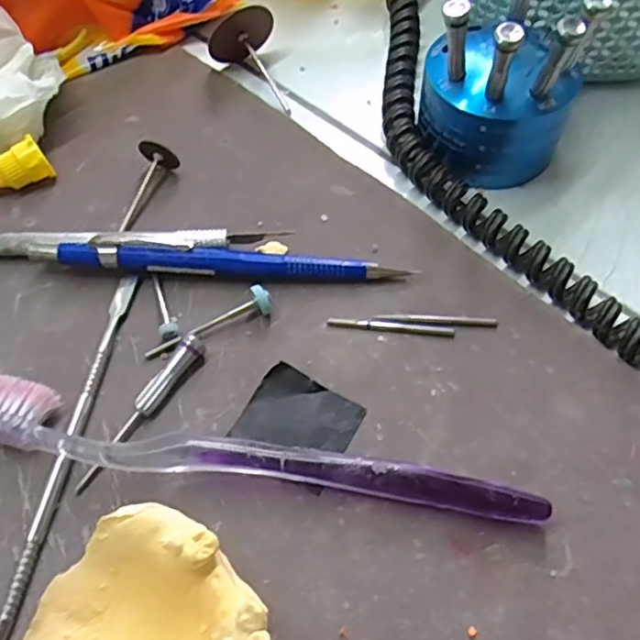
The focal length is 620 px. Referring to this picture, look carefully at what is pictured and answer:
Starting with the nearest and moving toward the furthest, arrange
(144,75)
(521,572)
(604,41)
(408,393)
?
(521,572) < (408,393) < (604,41) < (144,75)

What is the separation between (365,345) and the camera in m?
0.214

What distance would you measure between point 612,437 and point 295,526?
10.3 cm

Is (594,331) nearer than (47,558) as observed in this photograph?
No

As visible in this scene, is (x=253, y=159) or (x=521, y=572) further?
(x=253, y=159)

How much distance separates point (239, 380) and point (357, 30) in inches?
7.73

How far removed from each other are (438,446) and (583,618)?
0.060 metres

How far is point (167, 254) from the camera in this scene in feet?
0.733

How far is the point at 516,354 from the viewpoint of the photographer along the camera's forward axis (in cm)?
21.1

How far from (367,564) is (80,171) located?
0.639ft

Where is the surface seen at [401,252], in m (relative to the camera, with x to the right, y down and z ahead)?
(0.031, -0.025, 0.233)

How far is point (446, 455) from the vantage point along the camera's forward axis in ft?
0.635

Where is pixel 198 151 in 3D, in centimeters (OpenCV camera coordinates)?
(-5.2, -7.2, 26.6)

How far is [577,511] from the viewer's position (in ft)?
0.602

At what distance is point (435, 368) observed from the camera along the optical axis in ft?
0.685

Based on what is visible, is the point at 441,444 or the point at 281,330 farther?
the point at 281,330

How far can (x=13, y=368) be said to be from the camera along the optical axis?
0.211 metres

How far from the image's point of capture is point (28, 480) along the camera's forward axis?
191mm

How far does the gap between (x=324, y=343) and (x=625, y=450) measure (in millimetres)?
102

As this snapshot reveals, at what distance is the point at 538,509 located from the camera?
0.175 metres

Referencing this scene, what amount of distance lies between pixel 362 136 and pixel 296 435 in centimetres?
14.3

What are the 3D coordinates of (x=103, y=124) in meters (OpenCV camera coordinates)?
(-0.097, -0.087, 0.276)

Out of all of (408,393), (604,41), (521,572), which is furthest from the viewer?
(604,41)
